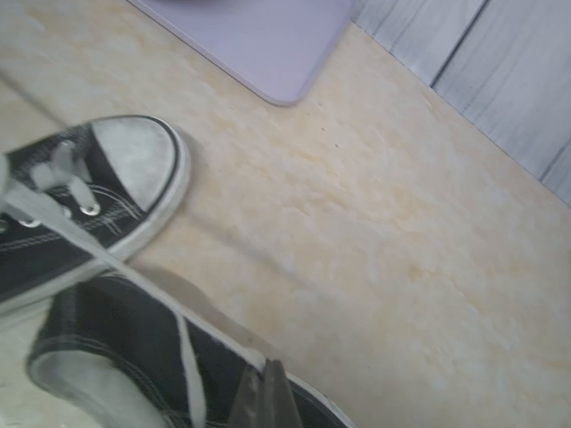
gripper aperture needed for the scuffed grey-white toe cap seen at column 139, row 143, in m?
Approximately 0.048 metres.
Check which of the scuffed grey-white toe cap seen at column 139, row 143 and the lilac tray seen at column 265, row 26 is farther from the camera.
Looks like the lilac tray.
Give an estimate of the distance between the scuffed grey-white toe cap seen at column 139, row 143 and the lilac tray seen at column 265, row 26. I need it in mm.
Around 216 millimetres, point to point.
